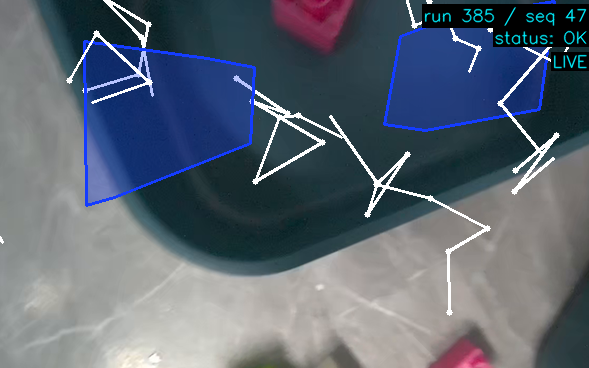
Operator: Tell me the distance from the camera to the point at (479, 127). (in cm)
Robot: 20.3cm
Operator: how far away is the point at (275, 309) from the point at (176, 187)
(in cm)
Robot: 7.9cm
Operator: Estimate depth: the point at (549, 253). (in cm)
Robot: 20.6cm
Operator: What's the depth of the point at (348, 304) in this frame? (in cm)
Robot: 20.0cm
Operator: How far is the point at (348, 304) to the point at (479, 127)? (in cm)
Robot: 12.7cm
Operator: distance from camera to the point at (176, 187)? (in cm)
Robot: 17.4cm
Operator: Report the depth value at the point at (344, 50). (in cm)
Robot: 20.3cm
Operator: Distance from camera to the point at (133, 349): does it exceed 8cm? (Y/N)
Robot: Y
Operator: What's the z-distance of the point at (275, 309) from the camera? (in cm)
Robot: 19.8cm
